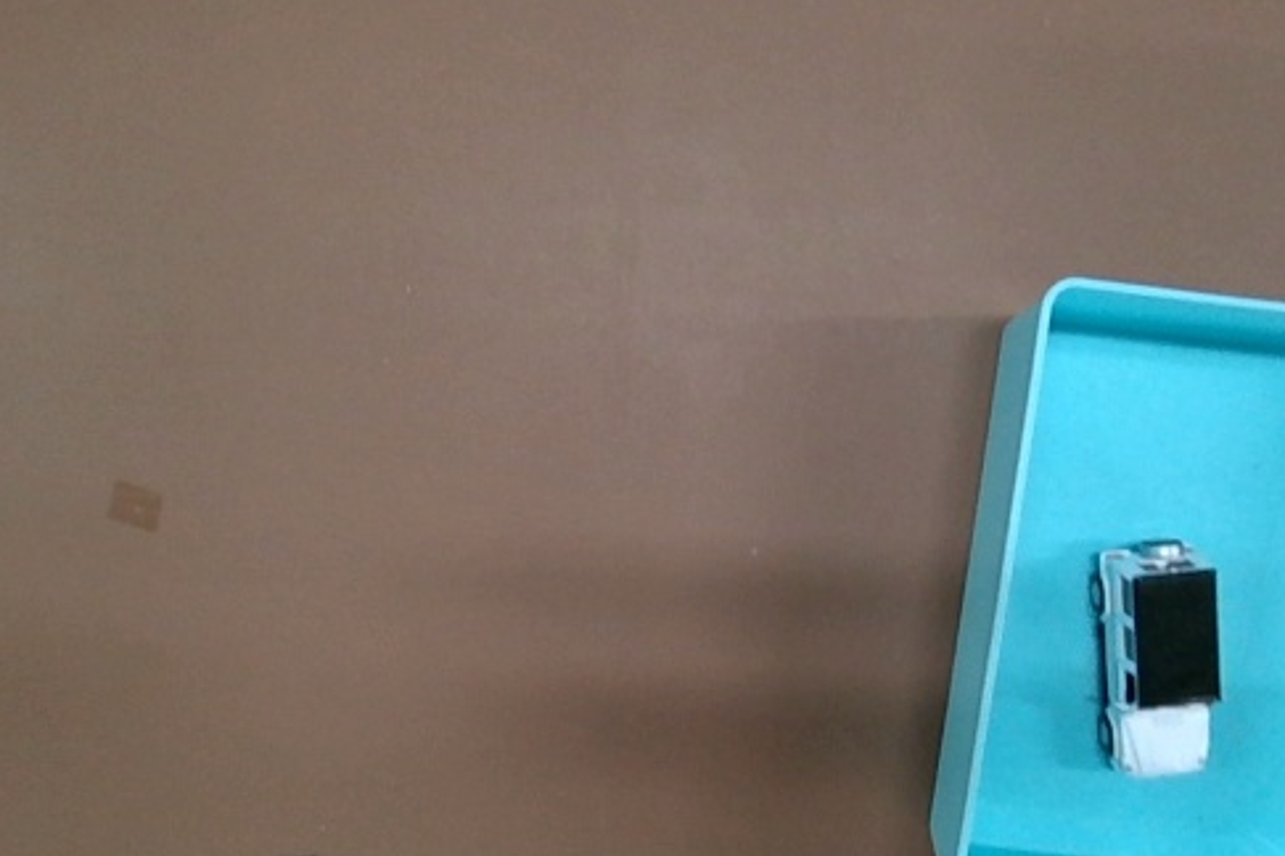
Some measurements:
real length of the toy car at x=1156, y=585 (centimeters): 12.5
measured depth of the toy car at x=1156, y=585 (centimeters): 51.9
